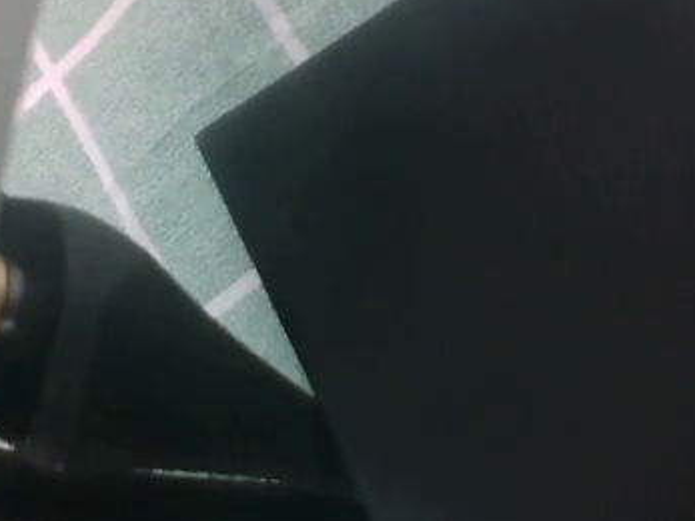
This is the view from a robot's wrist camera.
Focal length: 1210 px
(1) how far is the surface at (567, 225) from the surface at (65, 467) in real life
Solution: approx. 6.2 cm
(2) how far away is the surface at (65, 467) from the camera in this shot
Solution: approx. 12.0 cm
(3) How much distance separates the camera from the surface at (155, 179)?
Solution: approx. 21.8 cm
